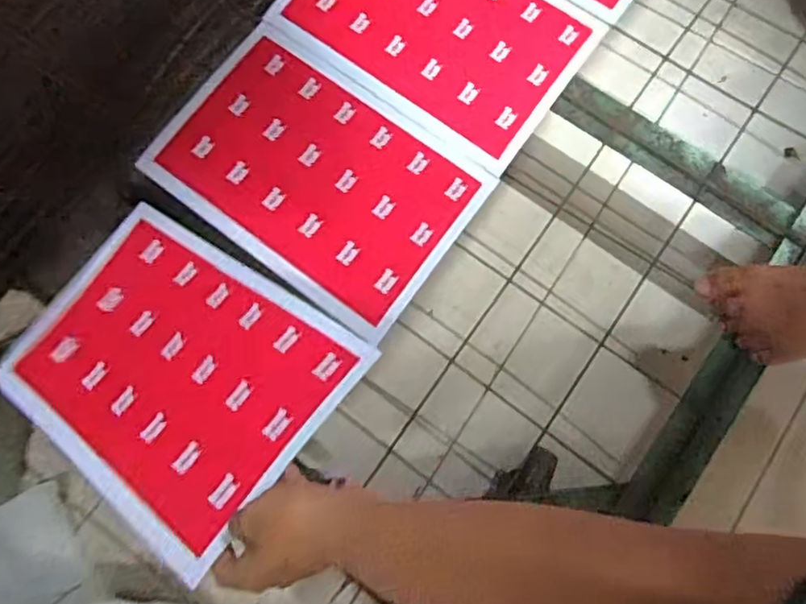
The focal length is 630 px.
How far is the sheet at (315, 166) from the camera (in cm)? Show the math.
Edge pixels: (196, 92), (434, 270)
Actual size ≈ 31.1 cm
Size in pixels = √((434 − 196)² + (270 − 92)²) = 297 px
Distance from the camera = focal length × actual size / size in pixels = 630 × 31.1 / 297 = 66.0 cm
